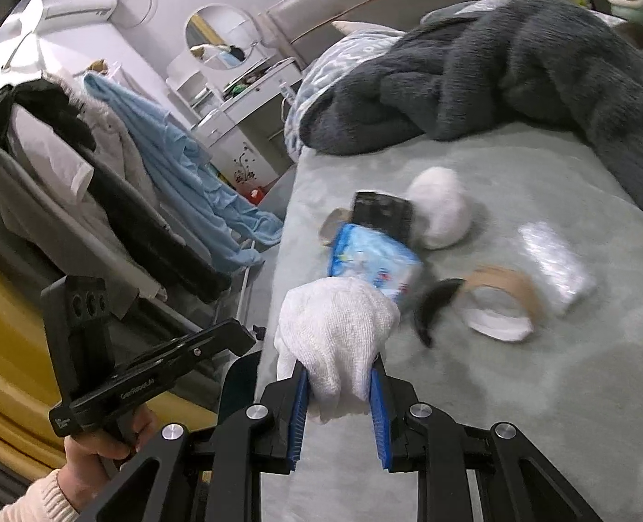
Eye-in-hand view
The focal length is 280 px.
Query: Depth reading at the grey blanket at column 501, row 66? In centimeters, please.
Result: It's about 21.7cm away.
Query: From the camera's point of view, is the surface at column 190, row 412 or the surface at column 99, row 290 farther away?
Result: That would be the surface at column 190, row 412.
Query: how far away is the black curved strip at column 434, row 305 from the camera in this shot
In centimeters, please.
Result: That's 18.6cm.
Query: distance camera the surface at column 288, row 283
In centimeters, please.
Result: Roughly 32.9cm.
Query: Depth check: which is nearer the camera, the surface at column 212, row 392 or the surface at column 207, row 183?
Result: Going with the surface at column 212, row 392.
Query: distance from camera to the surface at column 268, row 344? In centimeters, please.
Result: About 29.0cm.
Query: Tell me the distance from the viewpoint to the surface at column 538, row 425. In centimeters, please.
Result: It's about 9.9cm away.
